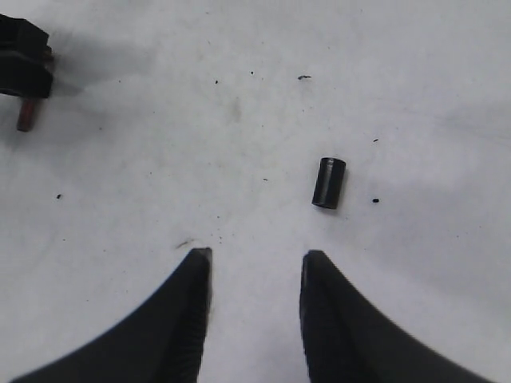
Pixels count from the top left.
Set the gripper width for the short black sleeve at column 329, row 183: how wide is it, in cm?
1.8 cm.

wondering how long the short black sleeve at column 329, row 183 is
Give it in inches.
1.4 in.

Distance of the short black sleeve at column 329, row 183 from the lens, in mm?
276 mm.

